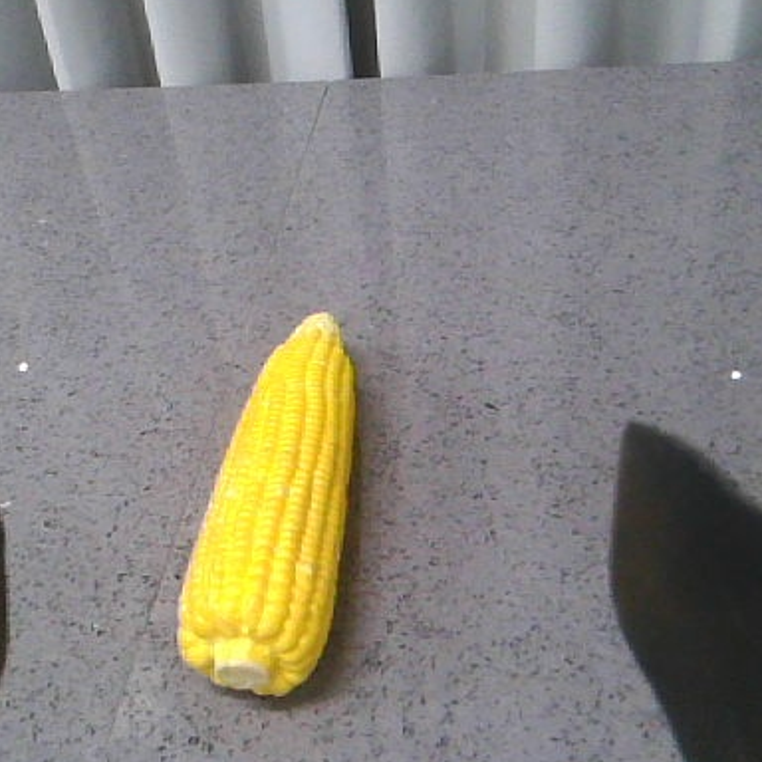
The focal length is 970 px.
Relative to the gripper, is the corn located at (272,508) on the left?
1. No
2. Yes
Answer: 2
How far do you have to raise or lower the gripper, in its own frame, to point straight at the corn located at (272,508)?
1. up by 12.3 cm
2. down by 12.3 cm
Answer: 2
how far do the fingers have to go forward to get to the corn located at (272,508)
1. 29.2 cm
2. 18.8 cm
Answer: 2
